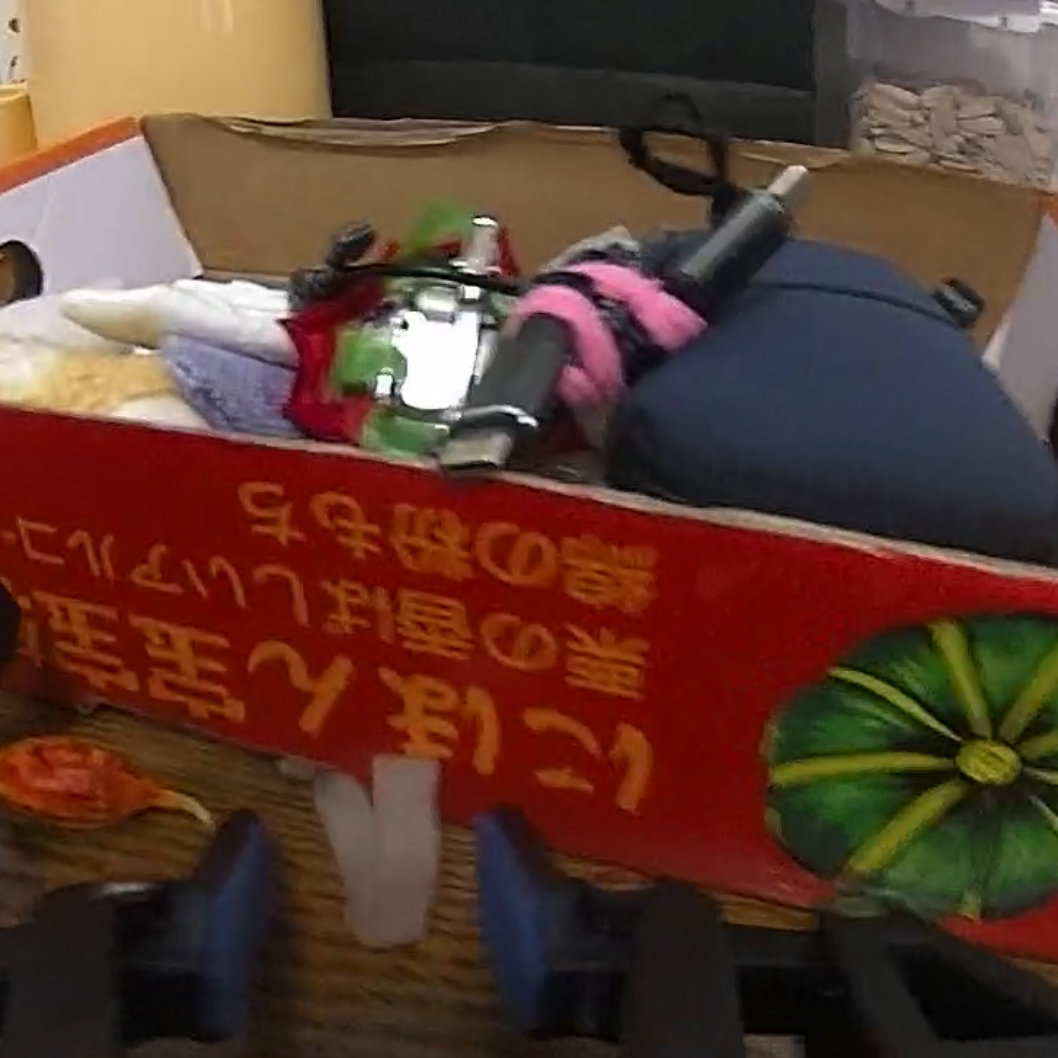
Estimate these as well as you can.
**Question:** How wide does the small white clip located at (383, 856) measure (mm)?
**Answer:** 18 mm.

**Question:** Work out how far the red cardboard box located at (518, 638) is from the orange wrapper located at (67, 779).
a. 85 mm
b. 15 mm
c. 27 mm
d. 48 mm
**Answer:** a. 85 mm

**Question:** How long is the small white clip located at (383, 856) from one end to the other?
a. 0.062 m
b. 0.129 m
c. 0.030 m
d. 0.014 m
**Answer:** c. 0.030 m

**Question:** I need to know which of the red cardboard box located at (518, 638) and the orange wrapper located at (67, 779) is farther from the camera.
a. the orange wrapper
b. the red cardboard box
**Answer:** a. the orange wrapper

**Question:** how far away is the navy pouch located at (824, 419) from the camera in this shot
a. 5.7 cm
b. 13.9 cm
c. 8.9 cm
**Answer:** b. 13.9 cm

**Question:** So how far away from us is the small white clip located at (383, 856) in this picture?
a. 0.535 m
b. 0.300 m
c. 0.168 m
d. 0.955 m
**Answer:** c. 0.168 m

